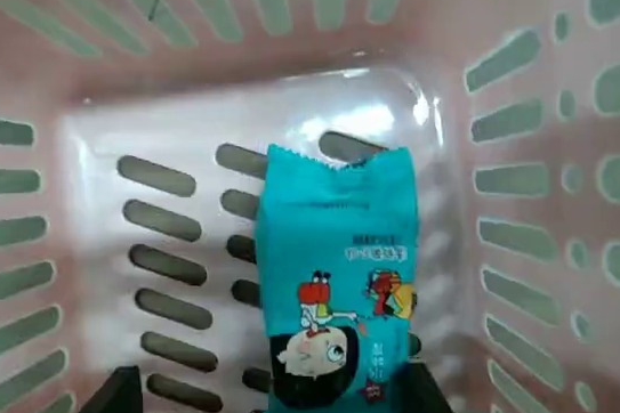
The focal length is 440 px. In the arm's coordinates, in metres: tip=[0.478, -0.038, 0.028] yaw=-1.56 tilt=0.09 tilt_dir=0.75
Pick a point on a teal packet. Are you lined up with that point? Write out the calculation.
Teal packet: at (337, 231)
Where the gripper would land: (275, 367)
Offset right in the image ≈ 0.022 m
Offset up in the image ≈ 0.050 m
Image right, in the arm's axes = (cos(yaw), sin(yaw)) = (cos(-1.56), sin(-1.56)) = (0.011, -1.000)
Image up, in the arm's axes = (-sin(yaw), cos(yaw)) = (1.000, 0.011)
Move = offset right × image right + offset up × image up = 0.022 × (0.011, -1.000) + 0.050 × (1.000, 0.011) = (0.050, -0.021) m
New position = tip + move = (0.478, -0.038) + (0.050, -0.021) = (0.528, -0.059) m
Distance to move = √(0.050² + (-0.021)²) = 0.054 m
Lined up (within 0.02 m)? 0.054 ≥ 0.02, so no
